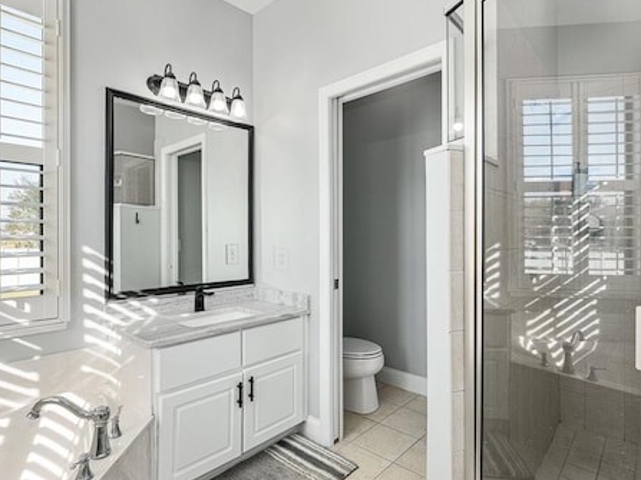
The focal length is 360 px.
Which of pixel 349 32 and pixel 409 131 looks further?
pixel 409 131

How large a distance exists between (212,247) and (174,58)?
119 centimetres

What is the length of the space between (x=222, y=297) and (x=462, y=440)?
1.67m

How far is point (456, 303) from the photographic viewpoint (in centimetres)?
129

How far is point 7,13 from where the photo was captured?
1661 mm

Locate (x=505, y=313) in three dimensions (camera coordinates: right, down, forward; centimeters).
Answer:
(62, 24, 120)

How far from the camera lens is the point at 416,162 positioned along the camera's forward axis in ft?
9.46

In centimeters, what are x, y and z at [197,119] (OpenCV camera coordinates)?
(-78, -77, 234)

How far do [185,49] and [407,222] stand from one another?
200 centimetres

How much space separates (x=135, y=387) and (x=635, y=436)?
1.86 meters

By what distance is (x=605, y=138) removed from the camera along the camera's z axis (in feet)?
2.92

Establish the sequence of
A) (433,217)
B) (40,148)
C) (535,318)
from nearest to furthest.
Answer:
1. (535,318)
2. (433,217)
3. (40,148)

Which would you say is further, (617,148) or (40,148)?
(40,148)

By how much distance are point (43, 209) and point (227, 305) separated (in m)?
1.12

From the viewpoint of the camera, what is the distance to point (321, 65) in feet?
7.30

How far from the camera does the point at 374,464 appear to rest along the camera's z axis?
2.01m

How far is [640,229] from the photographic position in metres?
0.81

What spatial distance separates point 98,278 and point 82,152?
0.65 m

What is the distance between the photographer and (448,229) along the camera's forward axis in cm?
128

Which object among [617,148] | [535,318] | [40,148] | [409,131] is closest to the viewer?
[617,148]

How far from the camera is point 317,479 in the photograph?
6.18 feet

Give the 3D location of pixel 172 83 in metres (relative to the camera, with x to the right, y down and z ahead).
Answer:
(-0.84, -0.90, 2.11)

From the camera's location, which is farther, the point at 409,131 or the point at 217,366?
the point at 409,131
